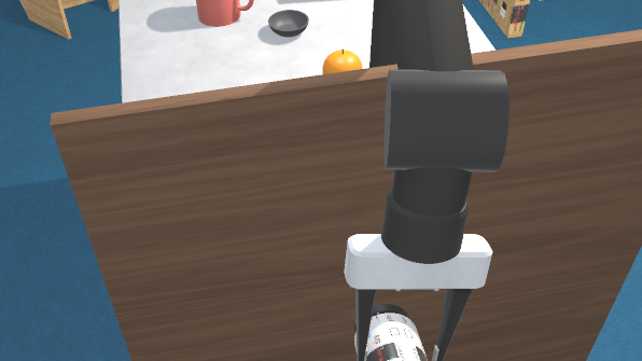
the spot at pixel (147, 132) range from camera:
72 cm
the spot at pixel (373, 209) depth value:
87 cm
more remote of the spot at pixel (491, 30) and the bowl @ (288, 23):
The spot at pixel (491, 30)
